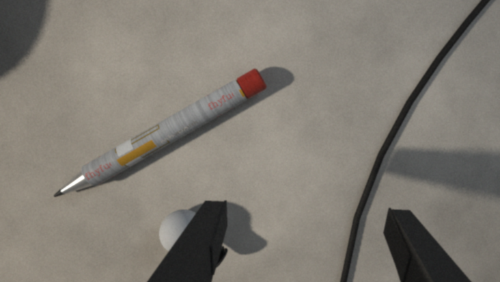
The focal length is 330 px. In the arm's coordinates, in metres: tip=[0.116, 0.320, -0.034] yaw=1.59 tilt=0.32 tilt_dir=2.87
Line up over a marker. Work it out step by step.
Marker: pixel (166, 132)
Where the gripper would land: (289, 176)
Error right in the image ≈ -0.066 m
Error up in the image ≈ 0.025 m
Image right, in the arm's axes = (cos(yaw), sin(yaw)) = (cos(1.59), sin(1.59)) = (-0.019, 1.000)
Image up, in the arm's axes = (-sin(yaw), cos(yaw)) = (-1.000, -0.019)
Move = error right × image right + error up × image up = -0.066 × (-0.019, 1.000) + 0.025 × (-1.000, -0.019) = (-0.024, -0.066) m
Goal = tip + move = (0.116, 0.320) + (-0.024, -0.066) = (0.092, 0.254) m
Distance to move = √((-0.024)² + (-0.066)²) = 0.070 m
Lined up to begin with (within 0.02 m)? 0.070 ≥ 0.02, so no
